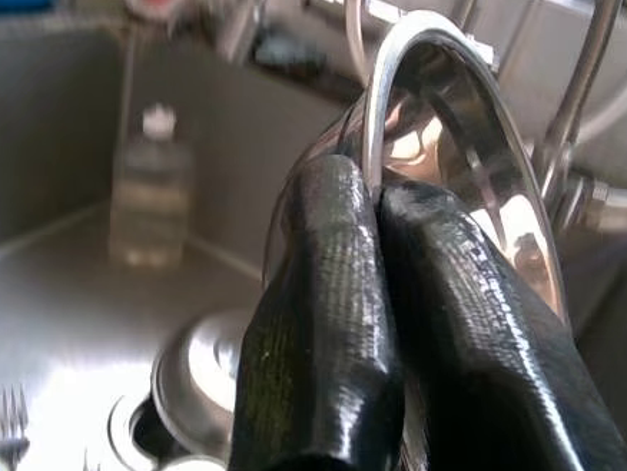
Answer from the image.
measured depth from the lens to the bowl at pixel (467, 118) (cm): 17.9
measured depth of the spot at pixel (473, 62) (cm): 16.3
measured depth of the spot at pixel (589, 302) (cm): 47.1
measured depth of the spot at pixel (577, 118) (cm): 33.8
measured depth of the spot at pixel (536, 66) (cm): 48.1
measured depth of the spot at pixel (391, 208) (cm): 8.0
